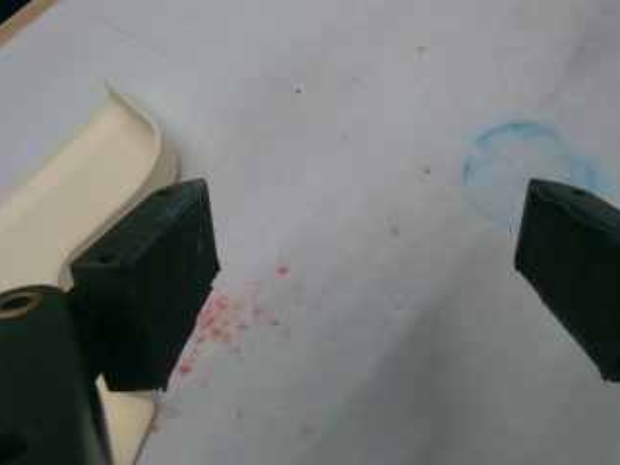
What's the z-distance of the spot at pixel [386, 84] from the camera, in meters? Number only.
0.194
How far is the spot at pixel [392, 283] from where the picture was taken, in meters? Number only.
0.148
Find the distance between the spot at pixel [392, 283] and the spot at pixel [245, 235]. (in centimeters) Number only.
6.7
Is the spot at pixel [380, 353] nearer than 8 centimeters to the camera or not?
no
